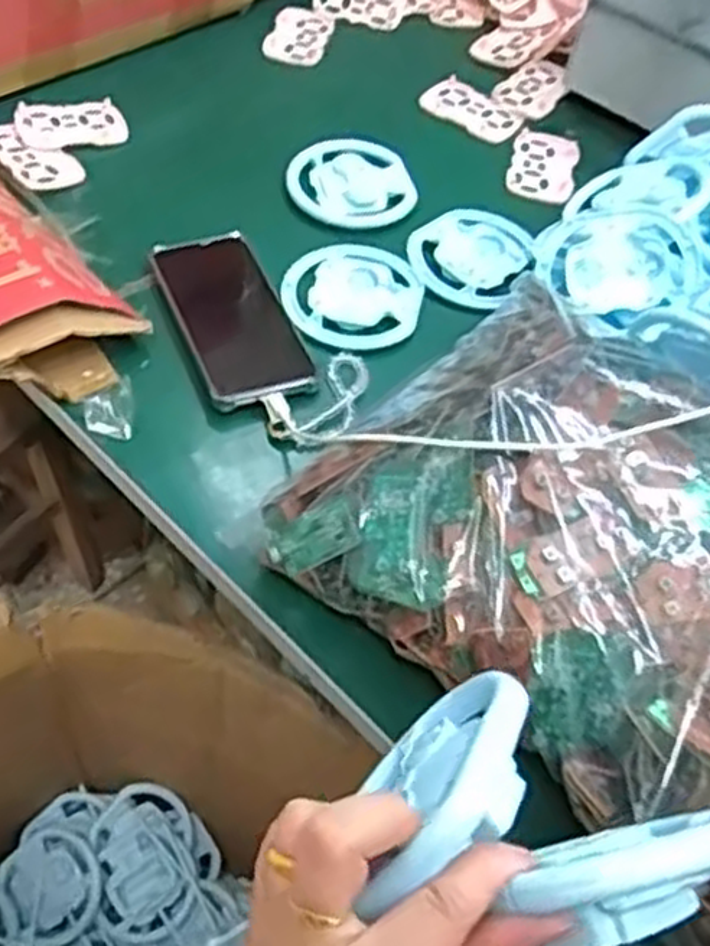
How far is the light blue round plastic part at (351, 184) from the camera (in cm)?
81.8
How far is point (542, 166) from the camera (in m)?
0.858
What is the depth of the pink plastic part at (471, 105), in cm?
91.1
